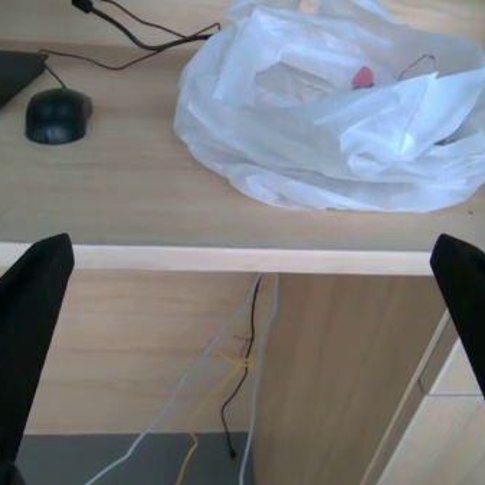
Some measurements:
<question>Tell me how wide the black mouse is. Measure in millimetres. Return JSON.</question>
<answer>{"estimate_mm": 53}</answer>
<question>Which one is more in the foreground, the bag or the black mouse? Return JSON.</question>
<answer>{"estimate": "bag"}</answer>
